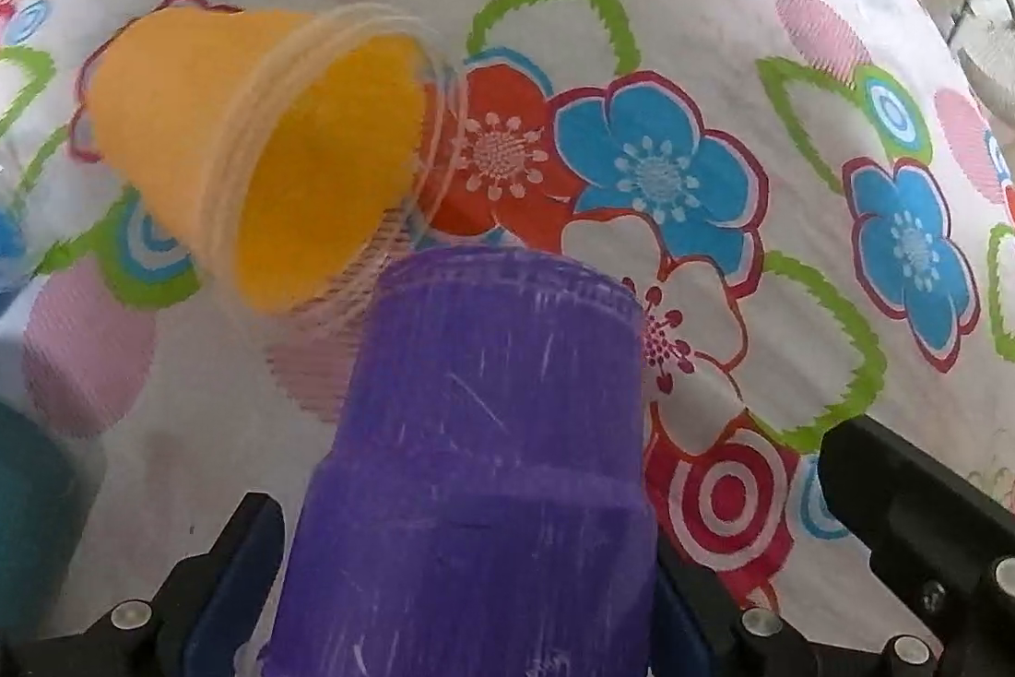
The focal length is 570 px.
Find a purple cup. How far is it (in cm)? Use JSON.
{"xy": [474, 558], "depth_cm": 6.8}
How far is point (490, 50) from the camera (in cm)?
16.8
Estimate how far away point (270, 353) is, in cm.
14.9
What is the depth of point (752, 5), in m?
0.176
